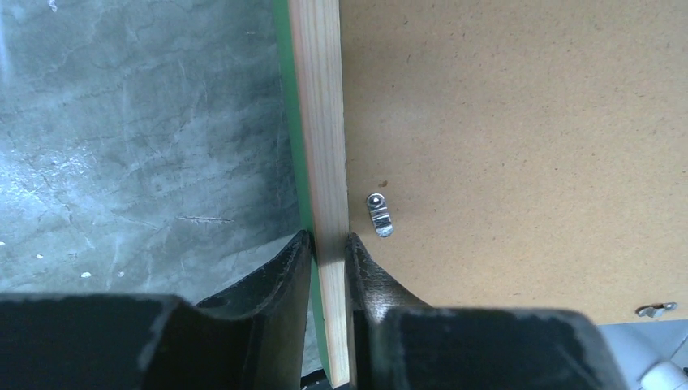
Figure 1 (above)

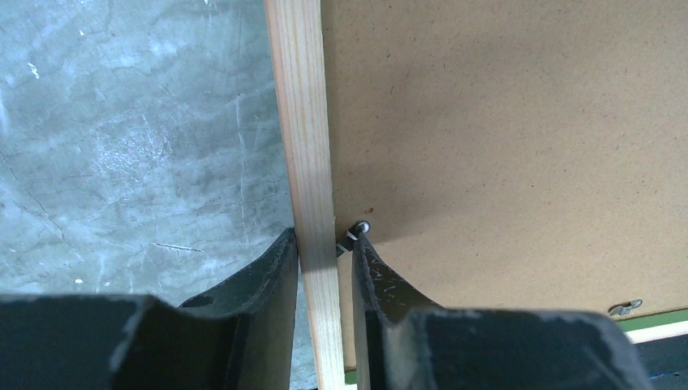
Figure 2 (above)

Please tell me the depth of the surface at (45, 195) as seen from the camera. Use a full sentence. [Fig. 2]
The surface at (45, 195) appears at a camera distance of 129 millimeters.

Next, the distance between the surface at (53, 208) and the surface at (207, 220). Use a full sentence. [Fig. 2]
A string stretched from the surface at (53, 208) to the surface at (207, 220) would measure 56 millimeters.

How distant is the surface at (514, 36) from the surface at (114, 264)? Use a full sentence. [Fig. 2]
The distance of the surface at (114, 264) from the surface at (514, 36) is about 182 millimeters.

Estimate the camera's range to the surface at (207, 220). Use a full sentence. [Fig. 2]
The camera is separated from the surface at (207, 220) by 146 millimeters.

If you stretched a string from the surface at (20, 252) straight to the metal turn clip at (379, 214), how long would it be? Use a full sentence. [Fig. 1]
Measured in 3D, the distance from the surface at (20, 252) to the metal turn clip at (379, 214) is 138 millimeters.

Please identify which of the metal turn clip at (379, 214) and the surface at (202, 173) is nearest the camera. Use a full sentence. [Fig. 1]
Between the metal turn clip at (379, 214) and the surface at (202, 173), the one closer to the camera is the surface at (202, 173).

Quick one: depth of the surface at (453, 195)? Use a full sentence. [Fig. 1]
From the lens, the surface at (453, 195) is about 184 millimeters away.

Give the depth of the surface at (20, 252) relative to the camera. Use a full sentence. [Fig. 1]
Relative to the camera, the surface at (20, 252) sits at a depth of 115 millimeters.

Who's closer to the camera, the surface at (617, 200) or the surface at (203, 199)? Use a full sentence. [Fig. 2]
Between the surface at (617, 200) and the surface at (203, 199), the lens is nearest to the surface at (203, 199).

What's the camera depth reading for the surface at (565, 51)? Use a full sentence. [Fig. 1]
The camera depth at the surface at (565, 51) is 153 millimeters.

